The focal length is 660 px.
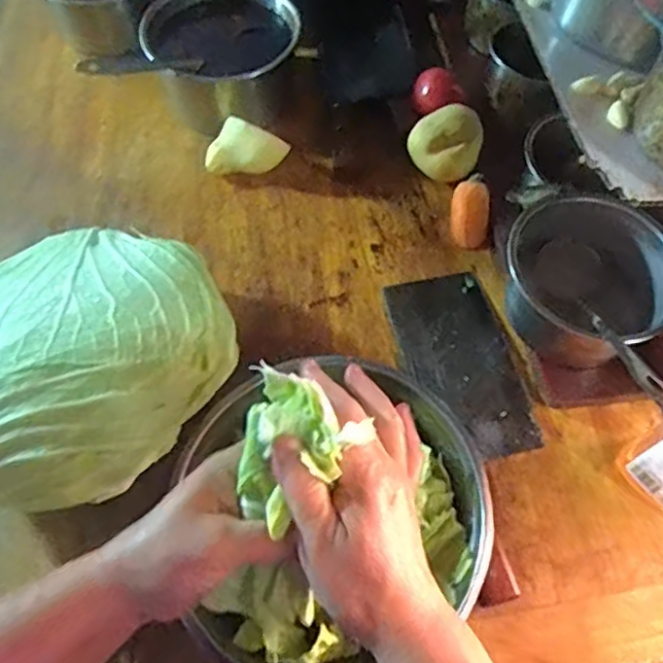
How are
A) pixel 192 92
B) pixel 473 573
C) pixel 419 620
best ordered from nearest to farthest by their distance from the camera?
pixel 419 620 < pixel 473 573 < pixel 192 92

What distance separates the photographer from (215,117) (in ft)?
2.389

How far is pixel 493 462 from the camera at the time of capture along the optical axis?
0.581 meters

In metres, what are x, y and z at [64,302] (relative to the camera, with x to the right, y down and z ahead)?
(-0.201, -0.023, 0.509)

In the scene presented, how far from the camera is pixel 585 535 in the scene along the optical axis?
1.837 feet

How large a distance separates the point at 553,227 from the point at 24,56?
2.254 feet

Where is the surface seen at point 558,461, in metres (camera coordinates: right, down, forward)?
(0.201, 0.113, 0.585)

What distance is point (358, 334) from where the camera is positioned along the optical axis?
63.9 cm

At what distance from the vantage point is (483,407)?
0.600 metres

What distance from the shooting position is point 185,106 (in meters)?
0.739

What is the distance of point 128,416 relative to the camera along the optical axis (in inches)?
18.42

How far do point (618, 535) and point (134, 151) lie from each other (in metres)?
0.639

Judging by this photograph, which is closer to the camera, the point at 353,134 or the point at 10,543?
the point at 10,543

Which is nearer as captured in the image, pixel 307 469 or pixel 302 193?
pixel 307 469

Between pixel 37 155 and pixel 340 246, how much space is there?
0.373 m

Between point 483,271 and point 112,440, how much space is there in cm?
40.4

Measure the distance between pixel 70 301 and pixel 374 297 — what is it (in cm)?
28.3

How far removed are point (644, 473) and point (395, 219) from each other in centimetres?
34.6

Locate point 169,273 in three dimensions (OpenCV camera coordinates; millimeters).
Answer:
(-132, -49, 545)

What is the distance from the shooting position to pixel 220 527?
377 mm

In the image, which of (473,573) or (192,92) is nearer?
(473,573)

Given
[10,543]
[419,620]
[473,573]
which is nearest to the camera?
[419,620]

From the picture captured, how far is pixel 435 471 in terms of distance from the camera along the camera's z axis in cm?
54.7
